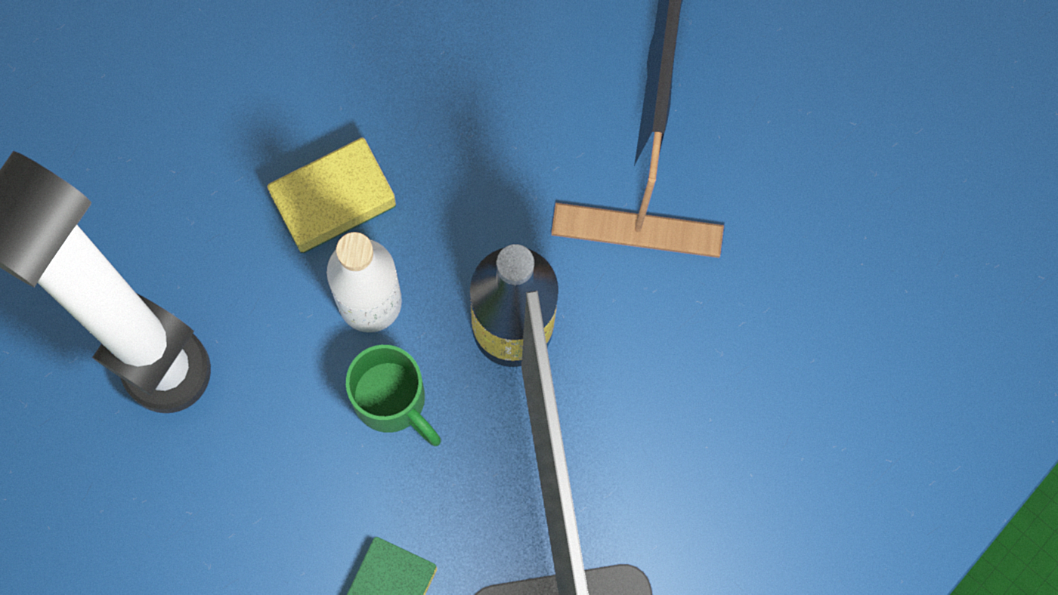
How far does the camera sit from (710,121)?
2149mm

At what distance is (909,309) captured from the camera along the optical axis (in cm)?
211.7

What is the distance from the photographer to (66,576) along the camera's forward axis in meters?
2.060

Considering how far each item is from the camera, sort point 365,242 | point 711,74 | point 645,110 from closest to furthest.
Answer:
point 365,242 < point 645,110 < point 711,74

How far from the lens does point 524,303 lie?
1.884 metres

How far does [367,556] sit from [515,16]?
539 mm

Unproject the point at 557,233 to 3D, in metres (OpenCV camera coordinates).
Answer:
(0.027, -0.060, 2.116)

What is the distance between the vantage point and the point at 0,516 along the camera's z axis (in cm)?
206.9

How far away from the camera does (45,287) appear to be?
1.590 meters

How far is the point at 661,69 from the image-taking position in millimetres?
1936

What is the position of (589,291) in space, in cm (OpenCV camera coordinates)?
(5.7, -0.6, 211.6)

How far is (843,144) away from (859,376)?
0.224 m

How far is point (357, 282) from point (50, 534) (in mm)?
395

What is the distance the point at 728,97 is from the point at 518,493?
43.0cm

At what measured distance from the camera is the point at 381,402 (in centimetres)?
209.0

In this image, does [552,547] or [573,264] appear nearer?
[552,547]

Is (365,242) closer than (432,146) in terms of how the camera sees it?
Yes
